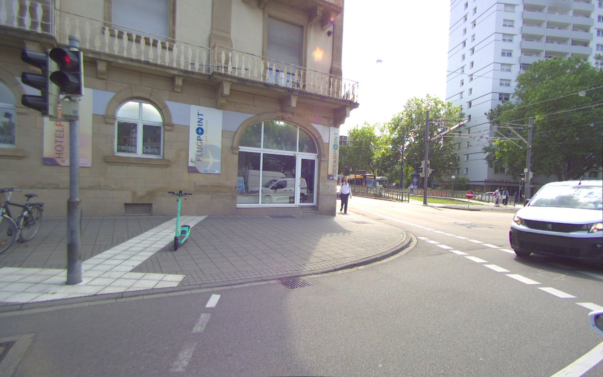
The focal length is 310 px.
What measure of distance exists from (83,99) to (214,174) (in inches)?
169

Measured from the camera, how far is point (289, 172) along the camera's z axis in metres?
22.0

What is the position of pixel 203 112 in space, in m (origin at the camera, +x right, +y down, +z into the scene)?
(-3.48, -2.59, 10.73)

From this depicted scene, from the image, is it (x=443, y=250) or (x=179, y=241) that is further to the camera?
(x=443, y=250)

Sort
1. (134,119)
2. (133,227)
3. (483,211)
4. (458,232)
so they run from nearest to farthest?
(133,227) < (134,119) < (458,232) < (483,211)

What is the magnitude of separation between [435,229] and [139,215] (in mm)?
10060

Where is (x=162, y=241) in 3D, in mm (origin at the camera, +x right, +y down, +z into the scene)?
(-3068, 1061, 6705)

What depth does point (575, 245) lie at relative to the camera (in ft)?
20.6

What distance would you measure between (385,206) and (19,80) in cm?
2030

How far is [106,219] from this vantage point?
8.53 meters

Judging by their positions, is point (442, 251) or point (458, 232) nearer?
point (442, 251)

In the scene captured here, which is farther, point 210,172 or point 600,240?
point 210,172

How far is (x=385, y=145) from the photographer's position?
72.5 m

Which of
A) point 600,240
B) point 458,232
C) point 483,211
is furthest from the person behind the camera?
point 483,211

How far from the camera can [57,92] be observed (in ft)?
13.4

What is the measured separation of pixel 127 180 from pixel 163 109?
2486 mm

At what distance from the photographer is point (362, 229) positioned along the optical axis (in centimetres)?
983

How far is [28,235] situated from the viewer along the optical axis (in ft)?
20.3

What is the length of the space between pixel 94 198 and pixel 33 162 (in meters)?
1.69

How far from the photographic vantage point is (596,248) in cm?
605

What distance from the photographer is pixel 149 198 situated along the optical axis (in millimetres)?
10007

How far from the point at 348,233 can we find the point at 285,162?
1369 cm

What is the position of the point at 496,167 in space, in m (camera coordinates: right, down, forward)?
(38.44, -4.37, 61.58)
